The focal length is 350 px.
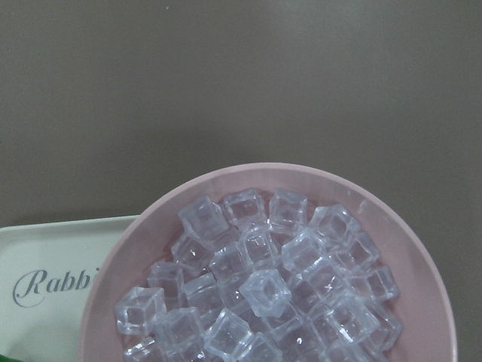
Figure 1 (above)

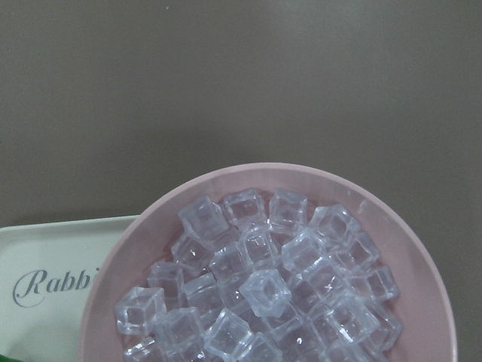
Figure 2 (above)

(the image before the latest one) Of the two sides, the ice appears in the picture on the left.
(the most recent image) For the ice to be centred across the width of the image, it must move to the right.
